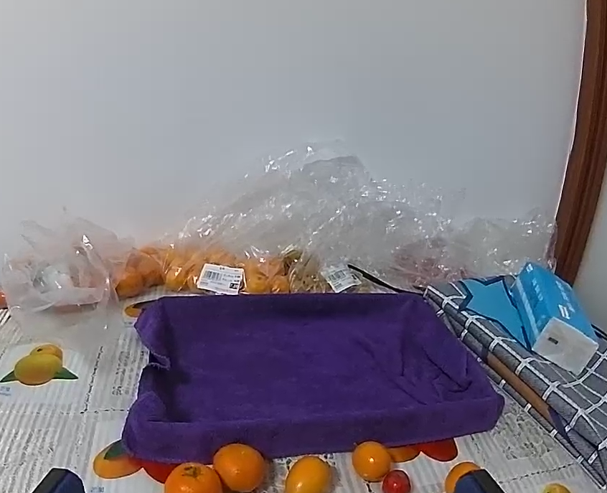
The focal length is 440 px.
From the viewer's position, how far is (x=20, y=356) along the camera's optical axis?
1.339ft

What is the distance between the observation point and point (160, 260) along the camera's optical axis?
0.592m

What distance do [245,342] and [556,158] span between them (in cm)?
66.7

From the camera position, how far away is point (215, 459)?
29.8 centimetres

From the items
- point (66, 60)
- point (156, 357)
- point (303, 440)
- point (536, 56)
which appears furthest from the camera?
point (536, 56)

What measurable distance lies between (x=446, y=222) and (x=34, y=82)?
0.665 m

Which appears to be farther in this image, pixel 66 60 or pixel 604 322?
pixel 604 322

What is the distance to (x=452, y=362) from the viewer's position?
448 mm

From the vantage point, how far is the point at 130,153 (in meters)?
0.594

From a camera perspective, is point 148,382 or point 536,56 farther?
point 536,56

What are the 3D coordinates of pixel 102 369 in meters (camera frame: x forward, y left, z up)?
(0.412, 0.210, -0.121)

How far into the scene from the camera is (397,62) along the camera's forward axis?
62.6 cm

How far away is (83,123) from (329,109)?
35.3 centimetres

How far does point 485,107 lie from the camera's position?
675mm

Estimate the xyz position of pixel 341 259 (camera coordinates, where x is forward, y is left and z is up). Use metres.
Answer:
(0.607, -0.052, -0.017)

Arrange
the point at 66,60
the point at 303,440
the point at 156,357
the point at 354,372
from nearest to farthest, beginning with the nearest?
the point at 303,440, the point at 156,357, the point at 354,372, the point at 66,60

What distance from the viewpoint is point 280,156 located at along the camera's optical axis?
64.3 cm

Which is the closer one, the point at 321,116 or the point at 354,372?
the point at 354,372

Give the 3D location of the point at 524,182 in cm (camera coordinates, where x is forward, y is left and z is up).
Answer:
(73.8, -40.4, 13.5)

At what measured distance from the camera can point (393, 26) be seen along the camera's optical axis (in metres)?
0.604

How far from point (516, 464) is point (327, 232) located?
40.2cm

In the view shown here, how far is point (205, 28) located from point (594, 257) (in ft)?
2.517

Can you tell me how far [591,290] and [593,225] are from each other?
0.125 meters
